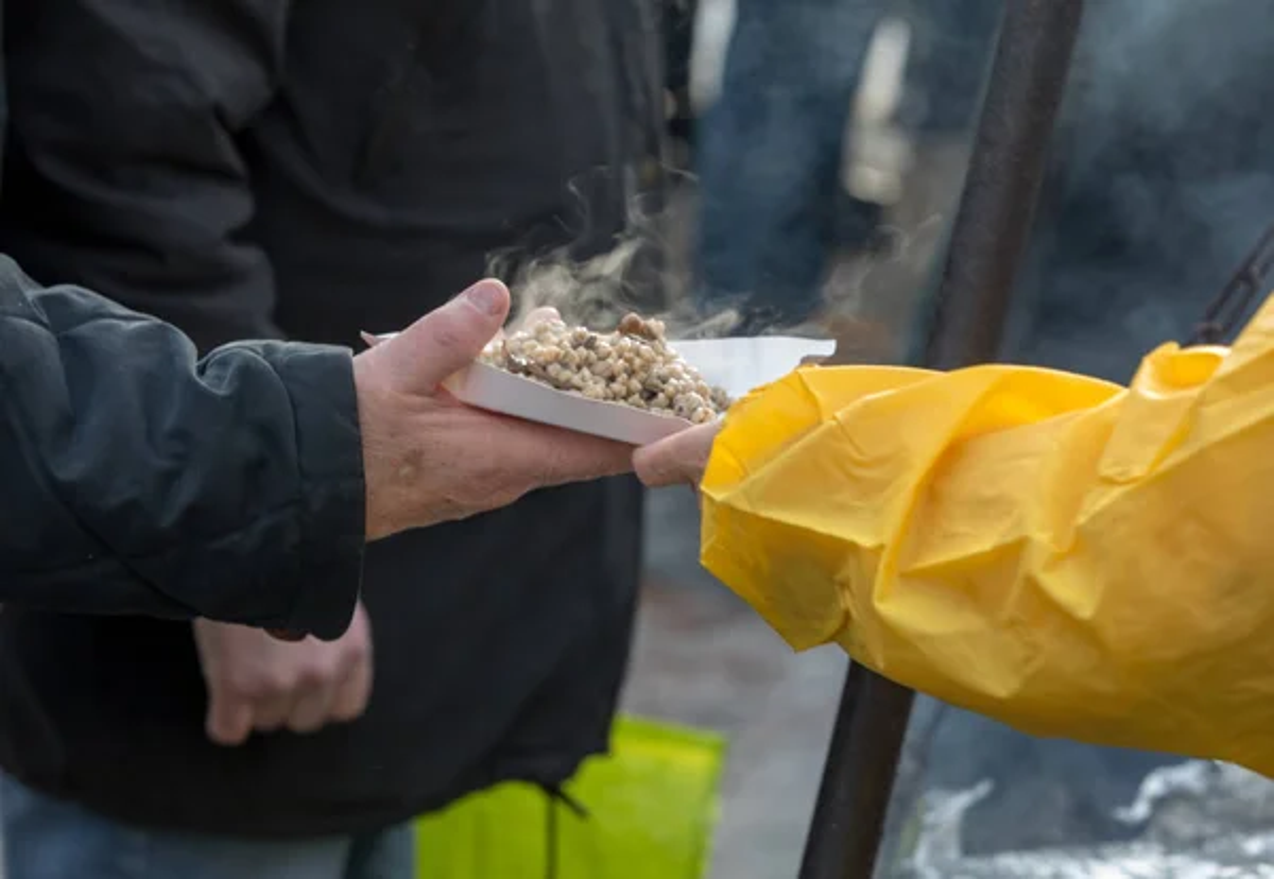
[INFO] camera-to-food portion distance: 1.39m
[INFO] greater camera distance (the spot at 347,260, the white paper tray): The spot at 347,260
[INFO] the food portion at pixel 610,366 ↔ the white paper tray at pixel 627,419 distance: 0.03m
[INFO] distance from camera to the spot at 107,427: 1.31m
[INFO] point-to-point distance the spot at 347,260–the spot at 1181,419: 0.63m
[INFO] the spot at 914,597 depth from viewpoint: 1.25m
